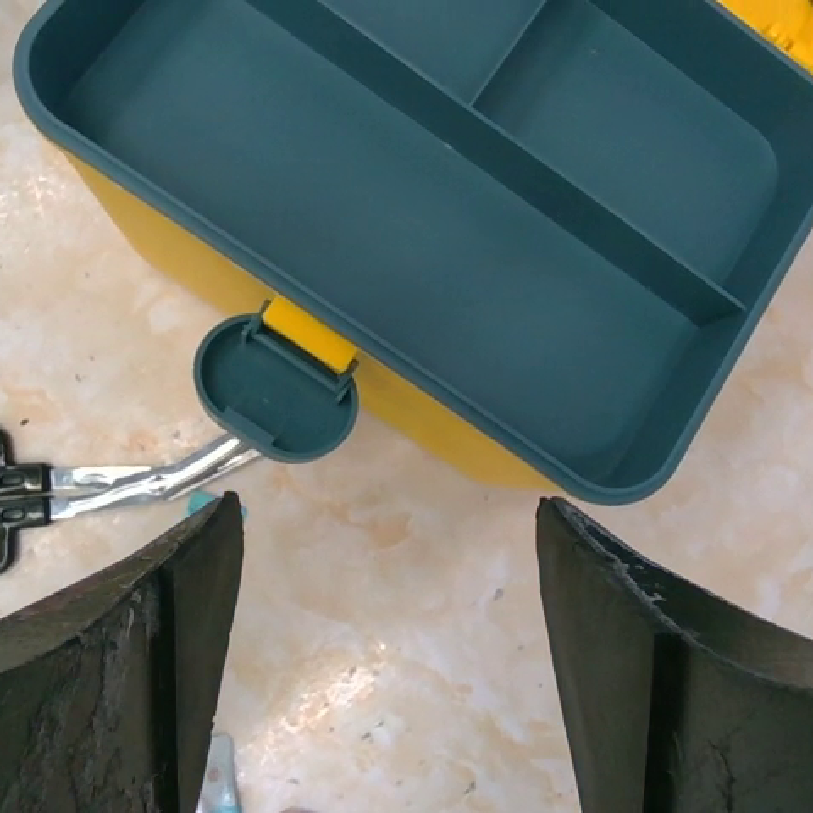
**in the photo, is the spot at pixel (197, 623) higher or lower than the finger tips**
lower

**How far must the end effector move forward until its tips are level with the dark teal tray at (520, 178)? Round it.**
12 centimeters

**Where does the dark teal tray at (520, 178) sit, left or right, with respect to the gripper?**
right

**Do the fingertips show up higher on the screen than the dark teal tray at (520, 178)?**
no

